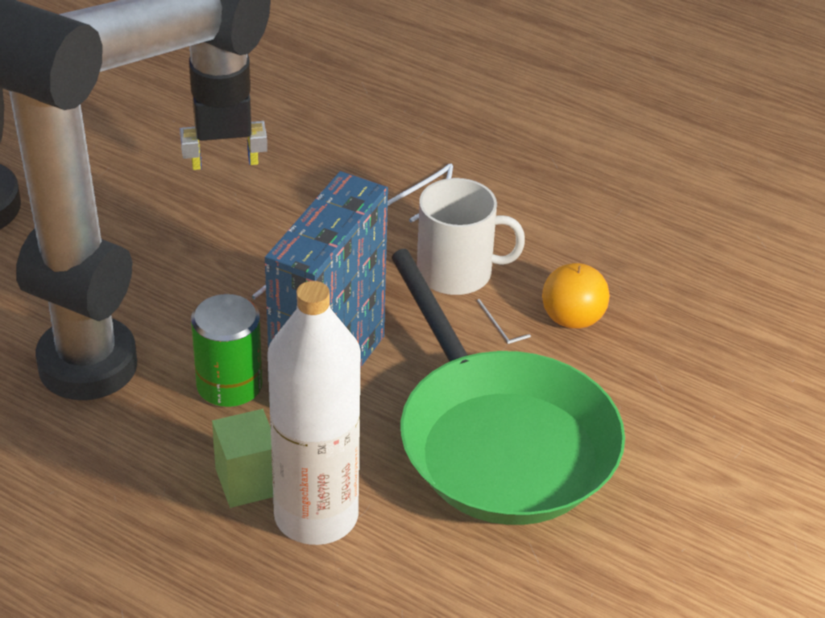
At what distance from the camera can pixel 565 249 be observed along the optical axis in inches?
82.50

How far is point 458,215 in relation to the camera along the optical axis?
6.748 feet

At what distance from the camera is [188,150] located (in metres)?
2.01

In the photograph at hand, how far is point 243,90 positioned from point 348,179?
212 millimetres

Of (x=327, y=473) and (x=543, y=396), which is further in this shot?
(x=543, y=396)

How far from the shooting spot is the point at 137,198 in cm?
214.4

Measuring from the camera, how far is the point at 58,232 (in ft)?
5.70

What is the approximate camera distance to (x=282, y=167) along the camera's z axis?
7.214ft

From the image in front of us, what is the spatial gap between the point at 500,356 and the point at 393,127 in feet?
1.63

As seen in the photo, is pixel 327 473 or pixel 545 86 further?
pixel 545 86

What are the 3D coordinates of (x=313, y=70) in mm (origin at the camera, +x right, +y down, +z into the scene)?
(-139, -334, 2363)

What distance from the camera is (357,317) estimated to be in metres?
1.86

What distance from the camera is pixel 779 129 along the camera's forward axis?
2.29 metres

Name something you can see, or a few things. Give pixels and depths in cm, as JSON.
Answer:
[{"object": "bottle", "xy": [314, 421], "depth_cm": 161.4}, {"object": "block", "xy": [244, 457], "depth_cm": 172.7}]

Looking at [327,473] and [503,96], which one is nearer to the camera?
[327,473]

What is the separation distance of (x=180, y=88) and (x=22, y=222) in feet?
1.11

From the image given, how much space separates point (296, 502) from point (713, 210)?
0.75 meters

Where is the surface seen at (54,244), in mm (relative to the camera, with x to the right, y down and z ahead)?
(-371, -67, 1750)
